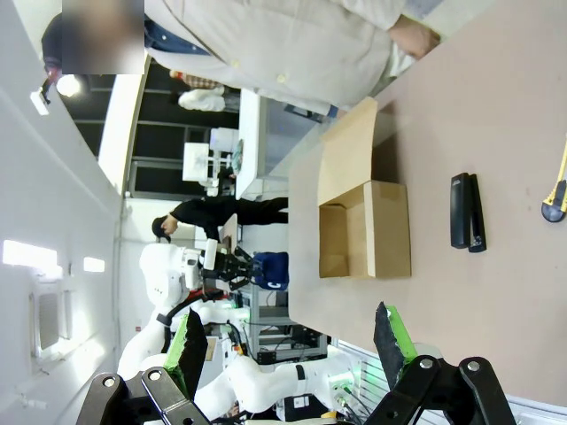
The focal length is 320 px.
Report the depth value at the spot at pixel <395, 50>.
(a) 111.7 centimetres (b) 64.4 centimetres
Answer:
(b)
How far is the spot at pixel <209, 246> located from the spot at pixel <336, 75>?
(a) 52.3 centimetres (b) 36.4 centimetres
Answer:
(a)
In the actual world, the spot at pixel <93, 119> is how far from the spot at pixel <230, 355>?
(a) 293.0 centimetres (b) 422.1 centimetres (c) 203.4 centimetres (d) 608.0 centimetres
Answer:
(d)
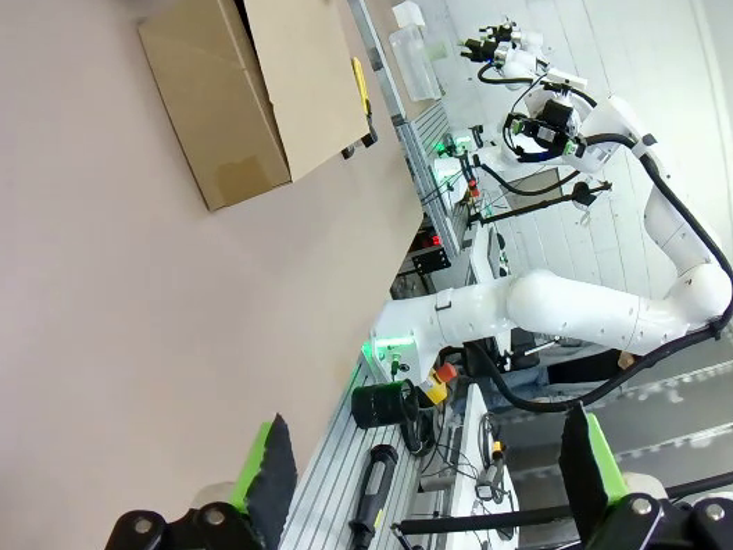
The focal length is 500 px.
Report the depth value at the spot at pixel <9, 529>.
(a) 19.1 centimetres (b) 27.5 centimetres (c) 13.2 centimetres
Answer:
(a)
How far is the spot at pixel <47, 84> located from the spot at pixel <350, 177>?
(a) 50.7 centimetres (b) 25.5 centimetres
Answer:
(a)
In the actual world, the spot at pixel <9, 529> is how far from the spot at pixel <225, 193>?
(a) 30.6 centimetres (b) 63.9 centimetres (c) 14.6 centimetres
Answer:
(a)
